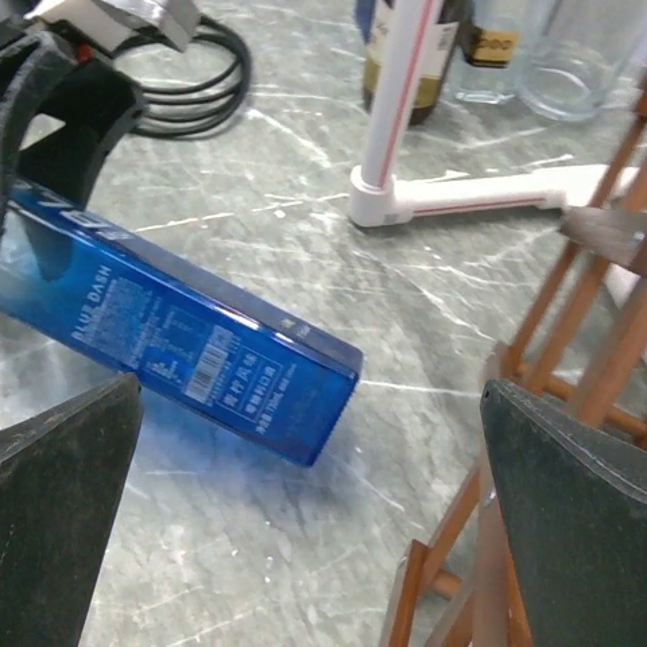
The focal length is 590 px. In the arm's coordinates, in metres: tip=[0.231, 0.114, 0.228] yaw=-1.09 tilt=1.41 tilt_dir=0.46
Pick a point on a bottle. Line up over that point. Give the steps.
Bottle: at (111, 295)
Going straight down, the gripper lands at: (275, 551)
Error right in the picture ≈ -0.093 m
Error up in the picture ≈ 0.103 m
Picture right, in the arm's axes = (cos(yaw), sin(yaw)) = (cos(-1.09), sin(-1.09)) = (0.462, -0.887)
Picture up, in the arm's axes = (-sin(yaw), cos(yaw)) = (0.887, 0.462)
Move = error right × picture right + error up × picture up = -0.093 × (0.462, -0.887) + 0.103 × (0.887, 0.462) = (0.048, 0.130) m
New position = tip + move = (0.231, 0.114) + (0.048, 0.130) = (0.279, 0.244) m
Distance to move = √(0.048² + 0.130²) = 0.139 m
Lined up before moving (within 0.02 m)? 0.139 ≥ 0.02, so no
